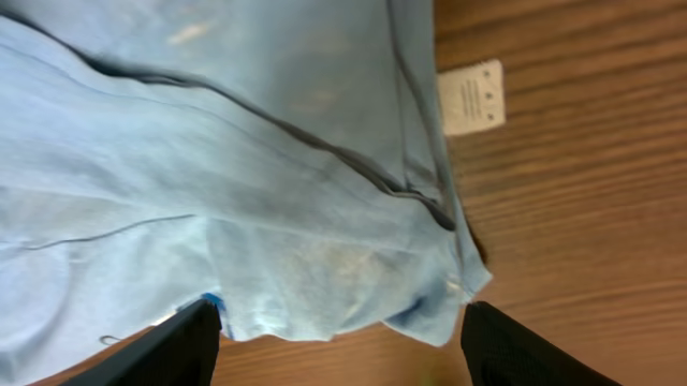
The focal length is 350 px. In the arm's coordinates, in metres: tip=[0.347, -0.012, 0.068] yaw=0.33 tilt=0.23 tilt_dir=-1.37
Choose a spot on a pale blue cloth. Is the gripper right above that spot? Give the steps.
Pale blue cloth: at (179, 197)
Where the gripper would land: (346, 171)
Error right in the picture ~ -0.079 m
Error up in the picture ~ -0.016 m
Picture right, in the arm's axes = (cos(yaw), sin(yaw)) = (cos(0.33), sin(0.33)) = (0.946, 0.324)
Picture up, in the arm's axes = (-sin(yaw), cos(yaw)) = (-0.324, 0.946)
Move = error right * picture right + error up * picture up = -0.079 * (0.946, 0.324) + (-0.016) * (-0.324, 0.946) = (-0.070, -0.041) m
Goal = tip + move = (0.347, -0.012) + (-0.070, -0.041) = (0.277, -0.053) m
Distance to move = sqrt((-0.070)**2 + (-0.041)**2) = 0.081 m
Lined up (within 0.02 m)? 0.081 >= 0.02, so no
